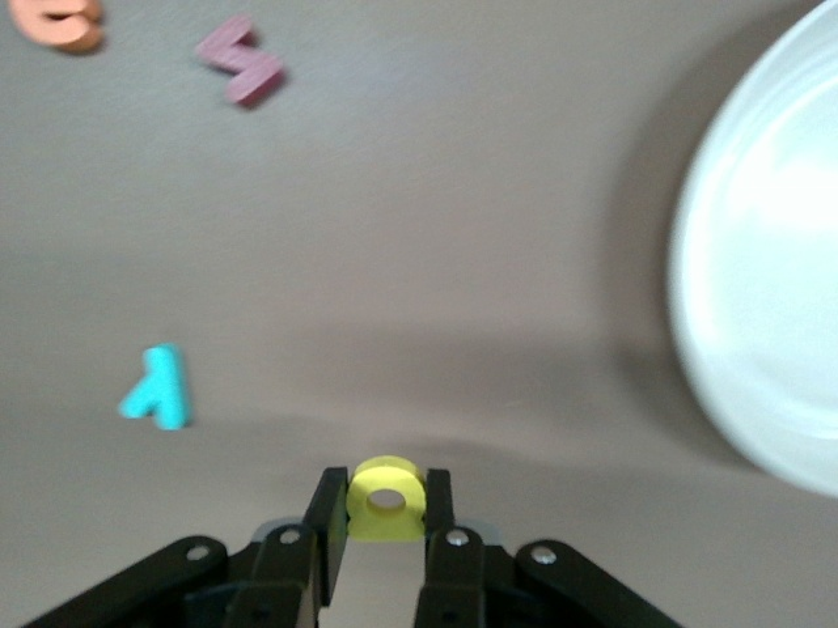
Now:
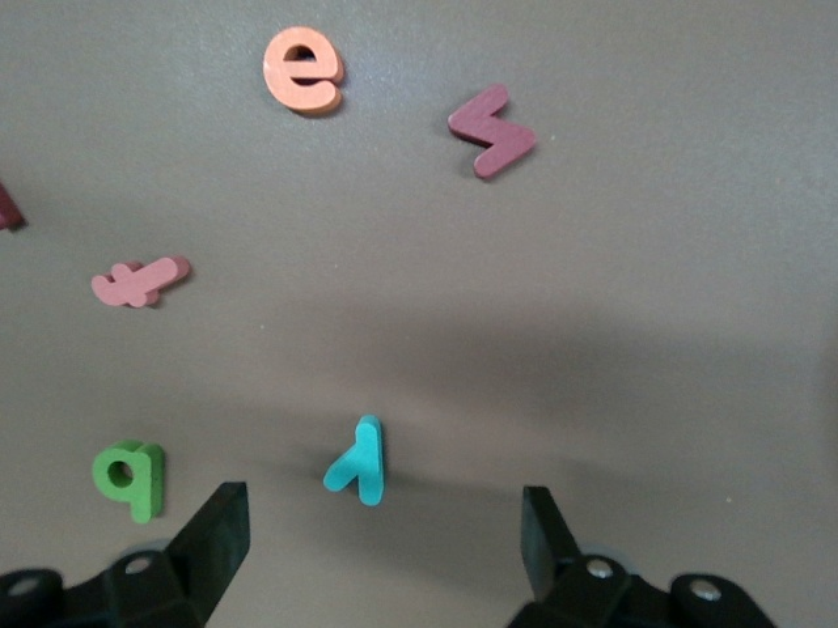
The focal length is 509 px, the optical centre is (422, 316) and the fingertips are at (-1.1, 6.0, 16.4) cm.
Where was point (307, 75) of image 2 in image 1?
[56, 9]
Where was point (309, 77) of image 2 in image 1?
[60, 12]
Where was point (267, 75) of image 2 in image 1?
[18, 10]
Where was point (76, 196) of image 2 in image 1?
out of view
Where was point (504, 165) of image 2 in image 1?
[254, 91]
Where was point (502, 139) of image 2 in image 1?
[249, 65]
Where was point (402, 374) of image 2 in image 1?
[192, 300]
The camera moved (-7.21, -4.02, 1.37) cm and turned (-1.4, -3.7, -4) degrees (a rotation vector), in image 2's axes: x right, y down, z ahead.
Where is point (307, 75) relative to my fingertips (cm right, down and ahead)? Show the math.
Match in image 1: (56, 9)
Lens distortion: small
Corrected for the turn = (56, 9) rotated by (1.4, 3.7, 4) degrees = (120, -18)
Disparity in x = 120 - 307 = -187 px
Pixels from centre = 120 - 422 = -302 px
Depth = (focal length * move right - pixels from centre * move ahead) / disparity = (509 * (-7.21) - (-302) * 1.37) / (-187) = (-3669.89 - (-413.74)) / (-187) = -3256.15 / (-187) = 17.4 cm
Right of the camera = (x - centre x) * depth / focal length = (307 - 422) * 17.4 / 509 = -3.9 cm
Down from the camera = (y - centre y) * depth / focal length = (75 - 316) * 17.4 / 509 = -8.2 cm
Offset = (right, down, depth) - fingertips = (-3.9, -8.2, 17.4) - (-1.1, 6.0, 16.4) = (-2.8, -14.2, 1.0) cm
Between the fingers? no
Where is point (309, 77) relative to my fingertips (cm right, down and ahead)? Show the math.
Match in image 1: (60, 12)
Lens distortion: small
Corrected for the turn = (60, 12) rotated by (1.4, 3.7, 4) degrees = (124, -15)
Disparity in x = 124 - 309 = -185 px
Pixels from centre = 124 - 422 = -298 px
Depth = (focal length * move right - pixels from centre * move ahead) / disparity = (509 * (-7.21) - (-298) * 1.37) / (-185) = (-3669.89 - (-408.26)) / (-185) = -3261.63 / (-185) = 17.6 cm
Right of the camera = (x - centre x) * depth / focal length = (309 - 422) * 17.6 / 509 = -3.9 cm
Down from the camera = (y - centre y) * depth / focal length = (77 - 316) * 17.6 / 509 = -8.3 cm
Offset = (right, down, depth) - fingertips = (-3.9, -8.3, 17.6) - (-1.1, 6.0, 16.4) = (-2.8, -14.3, 1.2) cm
Between the fingers? no
